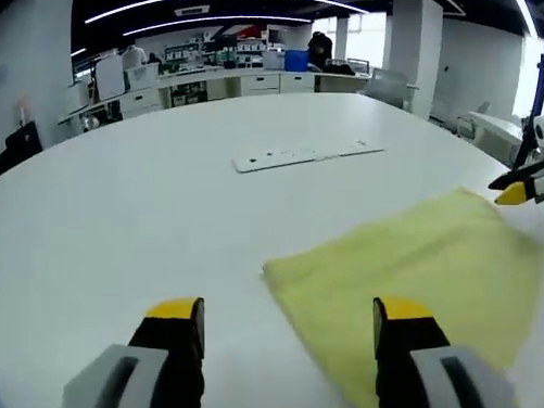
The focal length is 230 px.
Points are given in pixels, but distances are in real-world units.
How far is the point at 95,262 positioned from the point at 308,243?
24.0 centimetres

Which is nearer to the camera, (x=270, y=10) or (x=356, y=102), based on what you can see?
(x=356, y=102)

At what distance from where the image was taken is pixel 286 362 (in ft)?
0.43

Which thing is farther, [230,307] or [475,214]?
[475,214]

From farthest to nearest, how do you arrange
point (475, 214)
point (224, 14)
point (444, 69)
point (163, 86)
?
point (224, 14), point (444, 69), point (163, 86), point (475, 214)

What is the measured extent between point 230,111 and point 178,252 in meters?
0.55

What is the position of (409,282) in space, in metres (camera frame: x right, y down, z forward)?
(0.123, 0.072, 0.172)

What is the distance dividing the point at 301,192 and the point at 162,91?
7.185ft

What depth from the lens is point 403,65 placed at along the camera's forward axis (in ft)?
10.56

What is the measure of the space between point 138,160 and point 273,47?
18.107 feet

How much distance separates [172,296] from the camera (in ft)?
0.57

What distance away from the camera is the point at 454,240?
0.679ft

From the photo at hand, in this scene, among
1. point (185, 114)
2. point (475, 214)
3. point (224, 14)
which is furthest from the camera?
point (224, 14)

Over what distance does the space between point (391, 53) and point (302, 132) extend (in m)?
4.60

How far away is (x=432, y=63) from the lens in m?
2.95

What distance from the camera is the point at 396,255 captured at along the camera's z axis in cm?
19.9

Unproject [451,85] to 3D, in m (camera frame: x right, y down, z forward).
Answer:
(3.694, -2.518, 3.218)

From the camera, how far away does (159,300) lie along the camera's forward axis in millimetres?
170

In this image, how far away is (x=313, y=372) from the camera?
0.12 meters

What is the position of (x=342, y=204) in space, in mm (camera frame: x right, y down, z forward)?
(87, 1, 274)

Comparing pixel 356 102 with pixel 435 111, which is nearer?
pixel 356 102

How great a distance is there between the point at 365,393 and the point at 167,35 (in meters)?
7.06

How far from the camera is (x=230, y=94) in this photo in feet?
8.27
